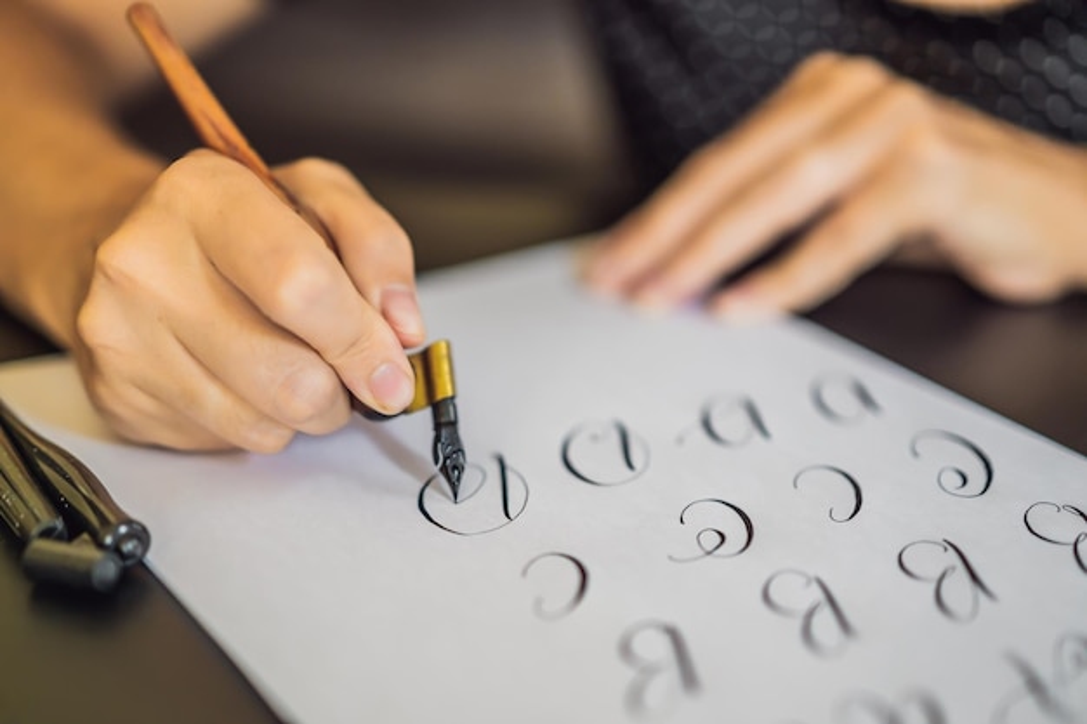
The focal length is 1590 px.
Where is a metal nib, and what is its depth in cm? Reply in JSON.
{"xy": [448, 445], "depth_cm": 37.6}
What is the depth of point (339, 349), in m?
0.357
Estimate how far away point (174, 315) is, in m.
0.369
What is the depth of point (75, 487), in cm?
36.1
